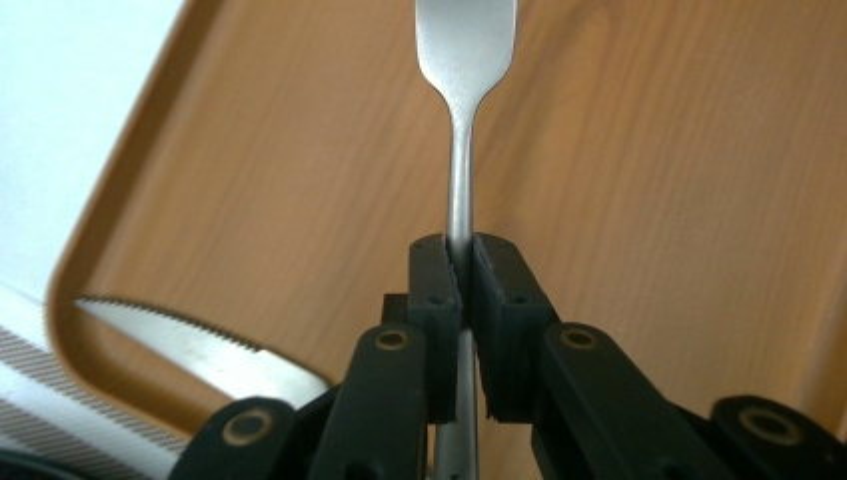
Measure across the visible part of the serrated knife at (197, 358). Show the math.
Physical size ≈ 1.8 cm
Endpoints: (191, 375), (208, 330)
Apparent size = sqrt((208 - 191)^2 + (375 - 330)^2) = 48 px
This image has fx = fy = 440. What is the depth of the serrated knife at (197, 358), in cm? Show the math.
Depth = focal length * physical size / apparent size = 440 * 1.8 / 48 = 16.5 cm
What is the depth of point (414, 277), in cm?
8.5
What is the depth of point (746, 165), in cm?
16.0
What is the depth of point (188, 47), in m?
0.168
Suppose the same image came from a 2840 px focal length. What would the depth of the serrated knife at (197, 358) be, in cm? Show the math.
Depth = focal length * physical size / apparent size = 2840 * 1.8 / 48 = 106.5 cm
